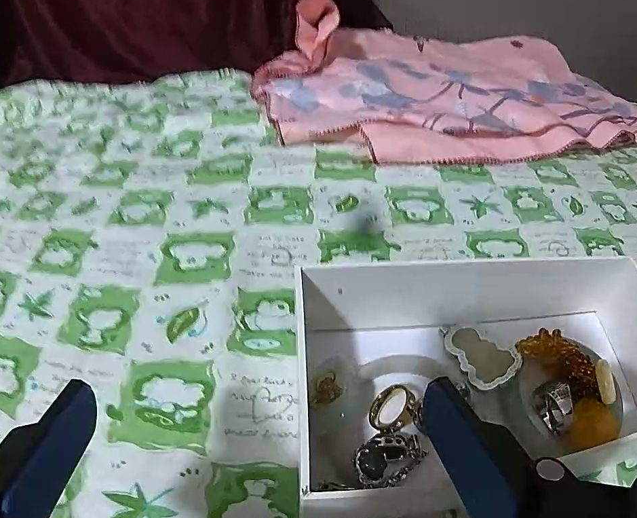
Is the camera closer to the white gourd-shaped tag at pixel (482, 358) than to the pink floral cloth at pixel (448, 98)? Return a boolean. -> True
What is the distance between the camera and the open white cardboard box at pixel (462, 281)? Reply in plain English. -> The z-distance from the camera to the open white cardboard box at pixel (462, 281) is 18.4 centimeters.
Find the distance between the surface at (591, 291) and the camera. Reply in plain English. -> The surface at (591, 291) has a depth from the camera of 19.9 centimeters.
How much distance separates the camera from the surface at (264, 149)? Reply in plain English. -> The surface at (264, 149) lies at roughly 32.6 centimeters from the camera.
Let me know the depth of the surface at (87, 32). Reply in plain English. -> The range from the camera to the surface at (87, 32) is 41.7 centimeters.
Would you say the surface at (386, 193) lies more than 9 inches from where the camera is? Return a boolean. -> True
